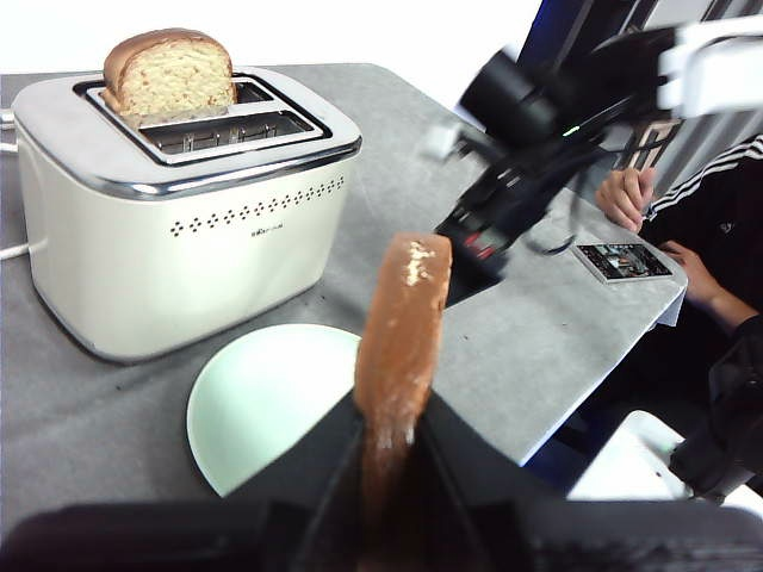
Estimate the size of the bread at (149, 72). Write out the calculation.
Real size ~ 9.6 cm
Edges: (105, 79), (230, 62)
Size in pixels = sqrt((230 - 105)**2 + (79 - 62)**2) = 126 px
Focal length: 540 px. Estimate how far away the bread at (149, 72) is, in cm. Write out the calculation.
Distance from the camera = focal length * real size / size in pixels = 540 * 9.6 / 126 = 41.1 cm
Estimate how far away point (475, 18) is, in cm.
141.8
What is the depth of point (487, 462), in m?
0.090
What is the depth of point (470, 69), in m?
1.564
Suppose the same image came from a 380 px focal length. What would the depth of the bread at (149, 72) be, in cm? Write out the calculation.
Distance from the camera = focal length * real size / size in pixels = 380 * 9.6 / 126 = 29.0 cm
